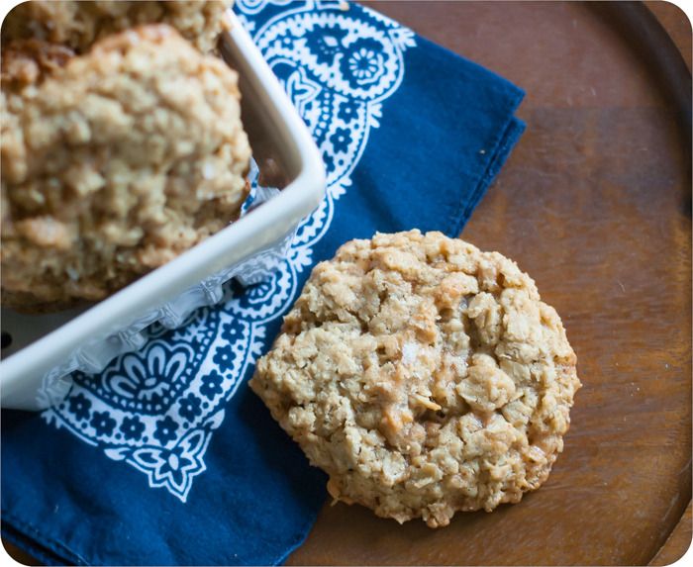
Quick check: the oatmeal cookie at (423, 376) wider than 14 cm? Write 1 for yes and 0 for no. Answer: 0
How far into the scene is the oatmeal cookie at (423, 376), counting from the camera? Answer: About 29.7 cm from the camera.
